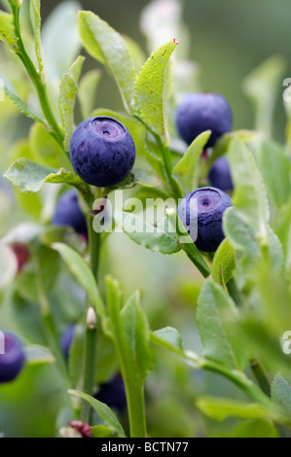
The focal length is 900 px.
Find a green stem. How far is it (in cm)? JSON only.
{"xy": [90, 326], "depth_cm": 12.3}
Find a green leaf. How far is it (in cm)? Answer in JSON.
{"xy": [248, 190], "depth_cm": 9.7}
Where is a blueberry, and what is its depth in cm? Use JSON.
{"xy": [102, 151], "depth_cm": 11.2}
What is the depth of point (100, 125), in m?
0.11
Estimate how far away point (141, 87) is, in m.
0.11
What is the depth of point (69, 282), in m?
0.16
